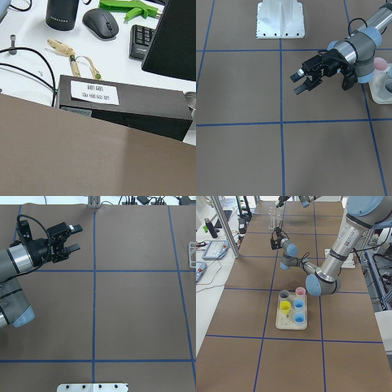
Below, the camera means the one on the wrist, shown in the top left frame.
Operator: distance from camera to the mouse seen at (x=100, y=23)? No need to be exact. Write numbers in words.
Robot: nine hundred thirteen millimetres
Operator: What's the distance from my viewpoint to the black keyboard seen at (x=141, y=42)? No need to be exact. Write numbers in words.
Robot: eight hundred ninety-six millimetres
Operator: Pixel (x=132, y=176) is less than 1100 millimetres from camera, true?
Robot: yep
Operator: Determine whether pixel (x=37, y=172) or pixel (x=25, y=96) is closer to the camera.
Robot: pixel (x=37, y=172)
Operator: Where along the depth axis is pixel (x=125, y=143), counting from the camera? No need to be exact. Write numbers in words.
Robot: four hundred ninety-nine millimetres
